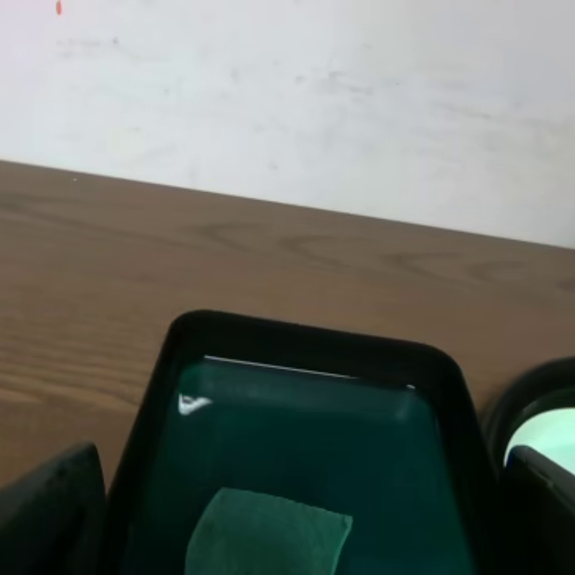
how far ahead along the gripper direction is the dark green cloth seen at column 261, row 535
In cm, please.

8.4

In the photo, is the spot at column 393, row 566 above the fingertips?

no

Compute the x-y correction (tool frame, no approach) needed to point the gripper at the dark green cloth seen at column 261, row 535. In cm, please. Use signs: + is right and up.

-1.7, -12.3

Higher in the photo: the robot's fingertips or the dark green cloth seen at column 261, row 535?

the robot's fingertips

